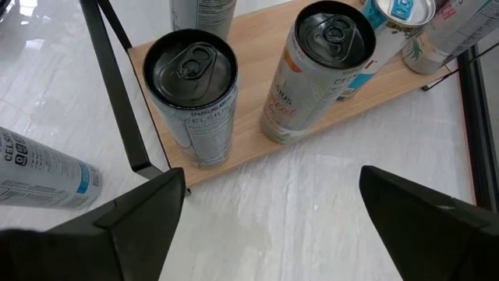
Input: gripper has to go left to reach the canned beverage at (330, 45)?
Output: No
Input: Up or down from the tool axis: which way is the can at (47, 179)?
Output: down
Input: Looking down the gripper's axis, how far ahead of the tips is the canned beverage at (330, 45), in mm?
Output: 81
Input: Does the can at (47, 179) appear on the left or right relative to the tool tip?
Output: left
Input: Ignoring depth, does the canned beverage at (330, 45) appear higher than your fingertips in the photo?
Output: Yes
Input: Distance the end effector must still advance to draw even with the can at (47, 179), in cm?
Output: 9.3
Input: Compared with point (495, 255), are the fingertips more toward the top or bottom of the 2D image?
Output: Top
